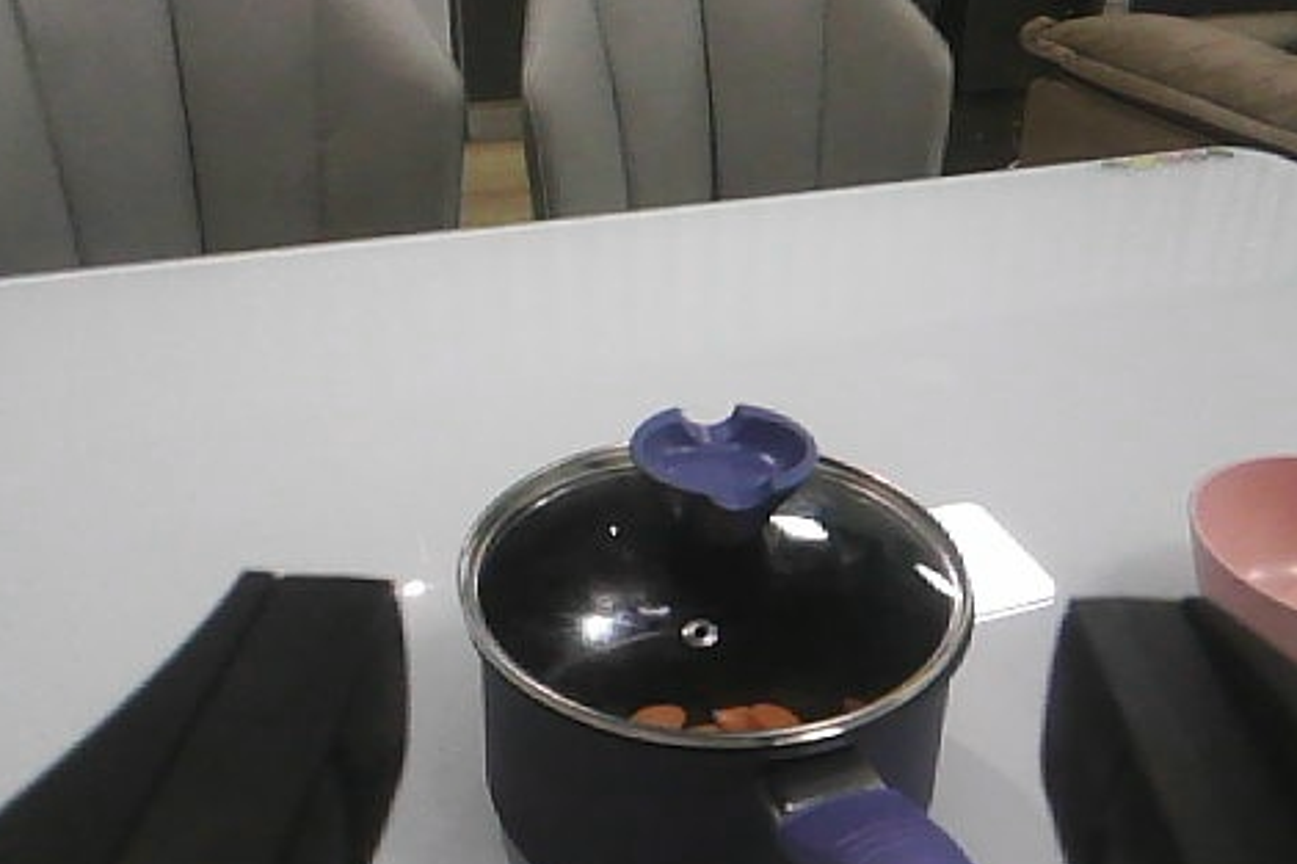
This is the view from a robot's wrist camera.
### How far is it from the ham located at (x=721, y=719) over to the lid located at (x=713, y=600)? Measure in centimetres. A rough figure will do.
Approximately 5 centimetres.

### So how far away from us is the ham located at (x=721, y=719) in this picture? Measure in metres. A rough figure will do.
Approximately 0.40 metres.

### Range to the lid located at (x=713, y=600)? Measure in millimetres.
Approximately 435 millimetres.

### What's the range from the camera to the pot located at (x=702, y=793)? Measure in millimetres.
Approximately 392 millimetres.

